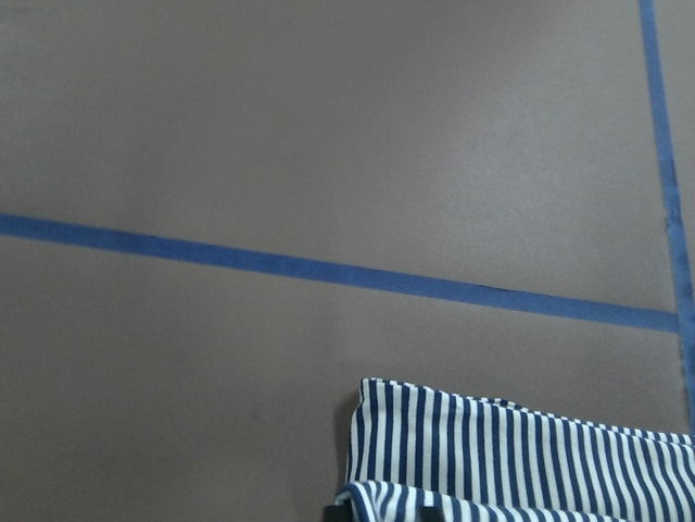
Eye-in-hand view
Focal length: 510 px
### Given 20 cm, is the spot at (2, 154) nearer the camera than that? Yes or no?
No.

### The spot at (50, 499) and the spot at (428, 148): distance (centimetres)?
22.8 cm.

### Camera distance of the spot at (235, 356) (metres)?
0.217 m.

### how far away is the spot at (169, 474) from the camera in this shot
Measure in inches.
7.8 in.

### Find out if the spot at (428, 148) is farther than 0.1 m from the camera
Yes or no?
Yes.

